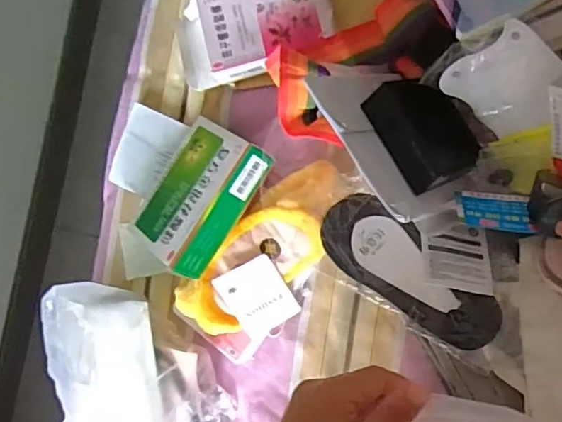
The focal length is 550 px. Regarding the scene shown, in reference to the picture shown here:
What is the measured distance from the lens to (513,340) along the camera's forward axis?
48.0 centimetres

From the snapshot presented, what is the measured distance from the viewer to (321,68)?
0.540 metres

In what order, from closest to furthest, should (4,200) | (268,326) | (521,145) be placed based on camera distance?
(521,145) → (268,326) → (4,200)

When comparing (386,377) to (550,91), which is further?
(550,91)

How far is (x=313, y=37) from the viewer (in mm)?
609

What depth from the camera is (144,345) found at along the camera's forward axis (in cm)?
62.2

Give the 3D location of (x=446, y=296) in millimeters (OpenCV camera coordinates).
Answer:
(155, 79, 490)

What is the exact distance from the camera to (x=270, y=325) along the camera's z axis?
2.070 feet

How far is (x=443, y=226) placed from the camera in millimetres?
505

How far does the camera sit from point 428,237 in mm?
494

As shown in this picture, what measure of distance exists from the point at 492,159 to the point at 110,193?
445mm

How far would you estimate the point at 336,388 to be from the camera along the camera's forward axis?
338 mm

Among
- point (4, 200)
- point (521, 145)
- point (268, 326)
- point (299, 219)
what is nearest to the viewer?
point (521, 145)

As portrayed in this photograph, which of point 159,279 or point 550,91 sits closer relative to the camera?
point 550,91

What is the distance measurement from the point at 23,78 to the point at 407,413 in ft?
4.025

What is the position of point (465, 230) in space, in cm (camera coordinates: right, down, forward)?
(17.8, 1.9, 50.9)

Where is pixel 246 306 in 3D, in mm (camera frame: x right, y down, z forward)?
(-34, 106, 617)

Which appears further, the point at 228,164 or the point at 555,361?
the point at 228,164

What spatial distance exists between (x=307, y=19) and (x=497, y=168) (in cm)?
26.0

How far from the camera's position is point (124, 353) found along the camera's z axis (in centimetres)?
63.5

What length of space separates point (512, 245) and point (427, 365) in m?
0.158

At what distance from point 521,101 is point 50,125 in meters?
1.161

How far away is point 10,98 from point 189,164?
0.816 meters
